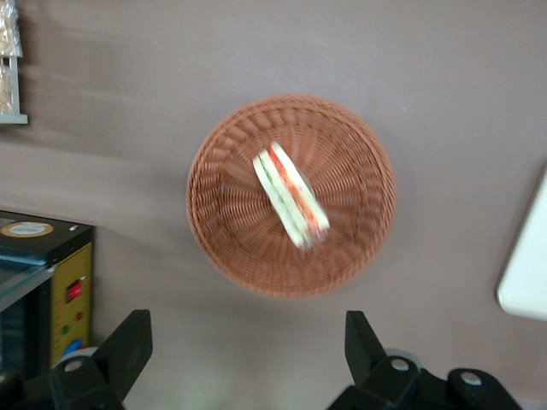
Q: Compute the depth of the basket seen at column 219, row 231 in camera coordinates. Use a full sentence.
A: The basket seen at column 219, row 231 is at a depth of 20.0 inches.
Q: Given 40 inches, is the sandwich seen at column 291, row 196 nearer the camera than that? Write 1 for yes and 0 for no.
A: 1
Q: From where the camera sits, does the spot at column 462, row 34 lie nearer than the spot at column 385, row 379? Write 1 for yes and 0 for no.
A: 0
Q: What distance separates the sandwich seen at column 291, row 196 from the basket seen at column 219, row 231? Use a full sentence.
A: Measured in 3D, the distance from the sandwich seen at column 291, row 196 to the basket seen at column 219, row 231 is 5.8 inches.
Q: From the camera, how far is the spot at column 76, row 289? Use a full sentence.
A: The distance between the lens and the spot at column 76, row 289 is 19.6 inches.
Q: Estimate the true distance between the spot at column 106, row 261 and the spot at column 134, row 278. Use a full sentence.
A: distance from the spot at column 106, row 261 to the spot at column 134, row 278 is roughly 2.1 inches
